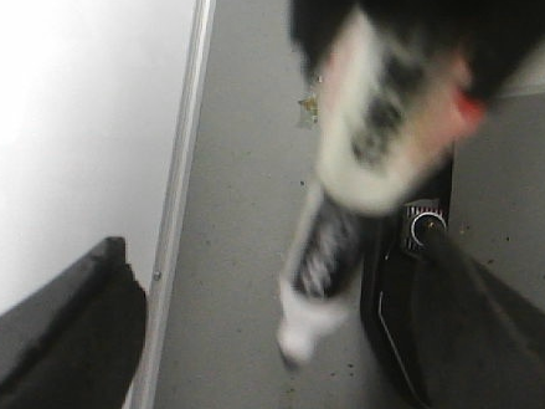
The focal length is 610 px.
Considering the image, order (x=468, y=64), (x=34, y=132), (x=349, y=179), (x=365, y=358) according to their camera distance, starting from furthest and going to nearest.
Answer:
(x=365, y=358)
(x=34, y=132)
(x=349, y=179)
(x=468, y=64)

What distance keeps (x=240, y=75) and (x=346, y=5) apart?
3.449 ft

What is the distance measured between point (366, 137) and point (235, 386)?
100.8cm

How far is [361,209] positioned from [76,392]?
5.3cm

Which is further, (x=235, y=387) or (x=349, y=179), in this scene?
(x=235, y=387)

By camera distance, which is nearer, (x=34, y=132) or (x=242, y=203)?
(x=34, y=132)

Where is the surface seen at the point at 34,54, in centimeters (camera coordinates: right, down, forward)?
(-11.5, -7.3, 29.2)

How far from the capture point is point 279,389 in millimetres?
1043

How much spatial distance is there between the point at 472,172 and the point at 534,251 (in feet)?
0.62

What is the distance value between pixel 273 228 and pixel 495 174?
0.42 meters

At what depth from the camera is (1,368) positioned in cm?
7.3

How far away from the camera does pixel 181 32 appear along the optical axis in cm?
36.7

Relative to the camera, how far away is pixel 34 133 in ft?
0.98

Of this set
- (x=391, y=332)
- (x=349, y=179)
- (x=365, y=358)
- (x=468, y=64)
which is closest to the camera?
(x=468, y=64)

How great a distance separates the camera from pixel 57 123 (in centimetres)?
30.9

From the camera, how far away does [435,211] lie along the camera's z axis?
2.954ft

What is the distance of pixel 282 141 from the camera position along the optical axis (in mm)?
1080

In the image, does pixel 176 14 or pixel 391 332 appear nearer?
pixel 176 14

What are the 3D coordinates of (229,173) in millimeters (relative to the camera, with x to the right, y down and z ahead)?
(-77, -55, 1080)

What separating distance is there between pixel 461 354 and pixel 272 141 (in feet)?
3.24

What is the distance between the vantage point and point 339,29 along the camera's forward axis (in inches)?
2.86

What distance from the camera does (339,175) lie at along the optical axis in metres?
0.10

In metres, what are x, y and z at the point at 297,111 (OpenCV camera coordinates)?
(0.045, -0.167, 1.085)
